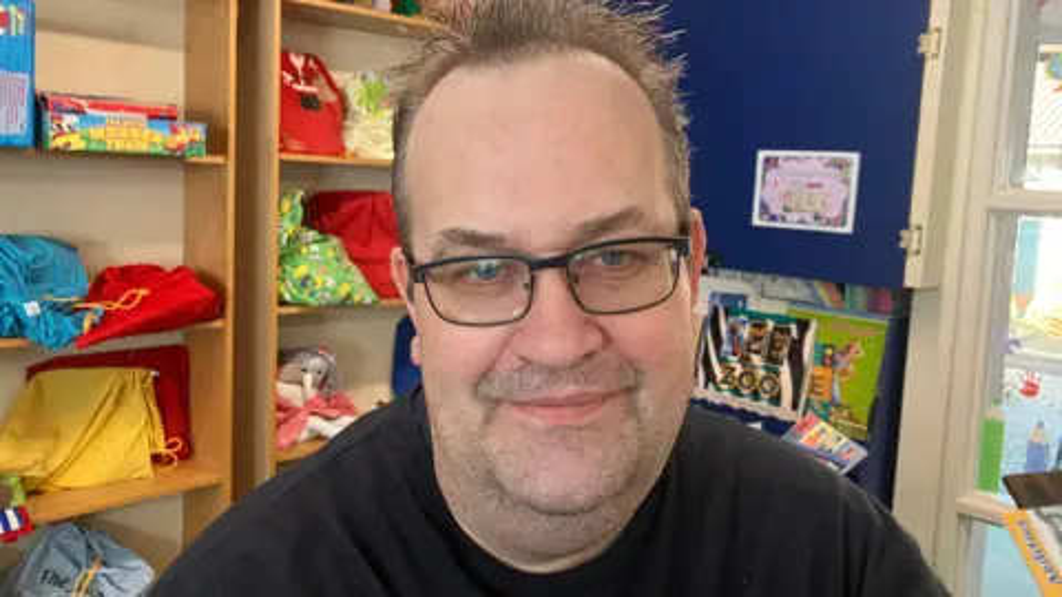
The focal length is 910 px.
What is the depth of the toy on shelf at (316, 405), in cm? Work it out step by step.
Edge pixels: (291, 348), (291, 448)
Physical size ~ 29.9 cm
Apparent size = 448 - 348 = 100 px
Distance = focal length * physical size / apparent size = 910 * 29.9 / 100 = 272.1 cm
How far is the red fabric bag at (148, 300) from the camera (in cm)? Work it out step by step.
Edge pixels: (75, 341), (220, 312)
Physical size ~ 37.1 cm
Apparent size = sqrt((220 - 75)**2 + (341 - 312)**2) = 148 px
Distance = focal length * physical size / apparent size = 910 * 37.1 / 148 = 228.1 cm
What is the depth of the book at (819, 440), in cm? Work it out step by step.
Edge pixels: (794, 423), (857, 465)
Physical size ~ 18.7 cm
Apparent size = sqrt((857 - 794)**2 + (465 - 423)**2) = 76 px
Distance = focal length * physical size / apparent size = 910 * 18.7 / 76 = 223.9 cm
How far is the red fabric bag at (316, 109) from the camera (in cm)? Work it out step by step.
Edge pixels: (313, 54), (313, 154)
Physical size ~ 28.9 cm
Apparent size = 154 - 54 = 100 px
Distance = focal length * physical size / apparent size = 910 * 28.9 / 100 = 263.0 cm
